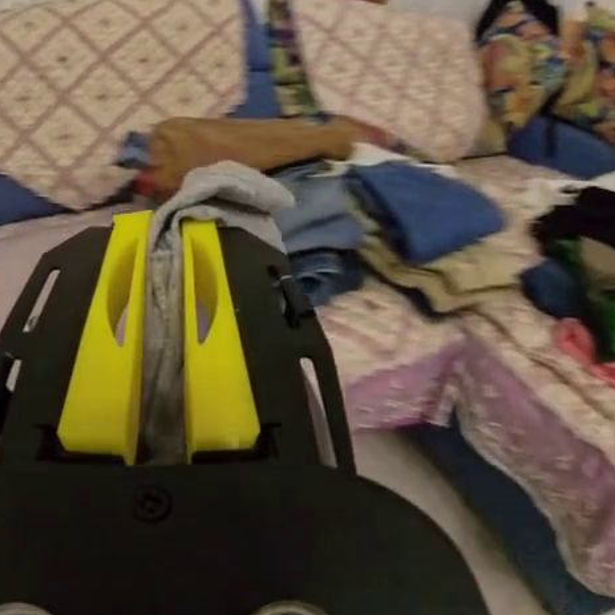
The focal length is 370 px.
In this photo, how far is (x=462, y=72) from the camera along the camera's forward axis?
1.36 m

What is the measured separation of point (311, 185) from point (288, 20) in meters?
0.79

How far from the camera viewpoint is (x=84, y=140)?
80.1 cm

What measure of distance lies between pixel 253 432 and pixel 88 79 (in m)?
1.10

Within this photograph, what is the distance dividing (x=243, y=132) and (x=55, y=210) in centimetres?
63.8

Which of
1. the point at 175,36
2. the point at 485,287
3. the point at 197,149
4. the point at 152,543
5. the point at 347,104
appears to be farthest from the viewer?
the point at 347,104

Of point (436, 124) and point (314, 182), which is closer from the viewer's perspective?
point (314, 182)

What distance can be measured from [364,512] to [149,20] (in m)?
1.21

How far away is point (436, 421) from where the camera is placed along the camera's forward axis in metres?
0.84

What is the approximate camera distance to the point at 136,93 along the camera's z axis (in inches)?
33.05

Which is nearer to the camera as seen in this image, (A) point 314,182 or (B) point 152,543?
(B) point 152,543

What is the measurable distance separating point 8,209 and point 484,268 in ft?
3.88

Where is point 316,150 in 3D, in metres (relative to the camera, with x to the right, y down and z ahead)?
(0.029, -0.297, 0.687)

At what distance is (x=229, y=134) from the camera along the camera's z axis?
634mm

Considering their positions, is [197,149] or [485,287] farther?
[485,287]

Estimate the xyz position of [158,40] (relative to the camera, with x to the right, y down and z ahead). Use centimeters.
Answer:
(-39.0, -76.7, 82.7)

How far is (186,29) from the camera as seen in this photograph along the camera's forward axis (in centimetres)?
86.2

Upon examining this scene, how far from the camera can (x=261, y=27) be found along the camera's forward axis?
1.02m

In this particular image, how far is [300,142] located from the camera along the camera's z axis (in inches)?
26.56

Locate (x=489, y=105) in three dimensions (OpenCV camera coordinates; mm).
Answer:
(868, -808, 1449)

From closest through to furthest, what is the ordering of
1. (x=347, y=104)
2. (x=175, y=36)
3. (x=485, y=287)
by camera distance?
1. (x=485, y=287)
2. (x=175, y=36)
3. (x=347, y=104)

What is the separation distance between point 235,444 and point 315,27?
1359 millimetres

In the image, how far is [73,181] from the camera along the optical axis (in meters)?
0.82
